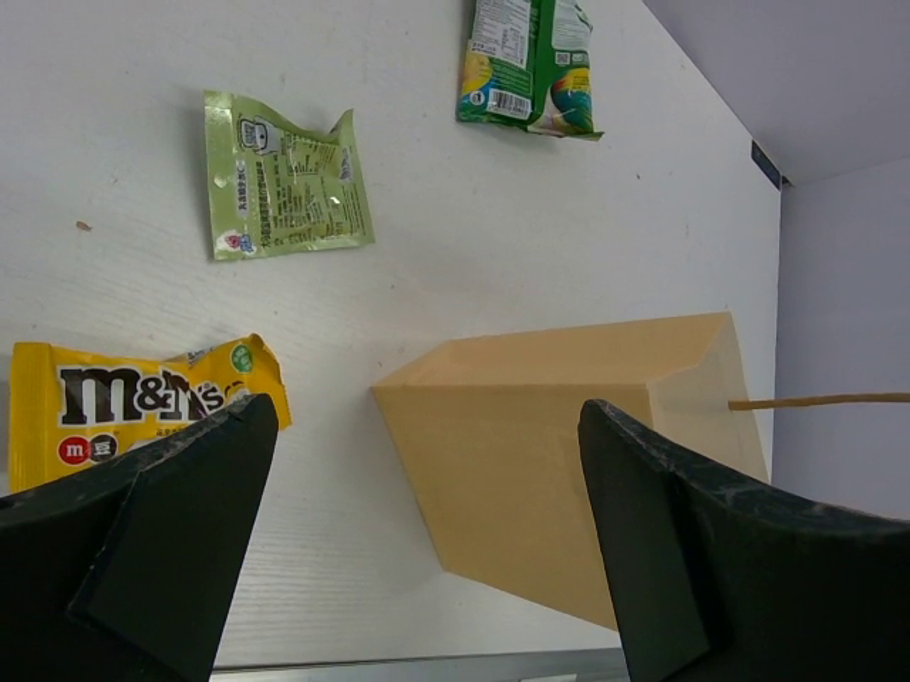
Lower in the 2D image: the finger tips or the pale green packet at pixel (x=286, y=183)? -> The finger tips
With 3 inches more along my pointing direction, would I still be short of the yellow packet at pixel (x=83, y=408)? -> No
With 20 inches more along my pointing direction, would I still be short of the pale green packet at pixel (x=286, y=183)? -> No
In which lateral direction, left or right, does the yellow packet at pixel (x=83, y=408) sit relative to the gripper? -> Left
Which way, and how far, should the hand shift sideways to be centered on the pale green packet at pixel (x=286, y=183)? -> 90 millimetres left
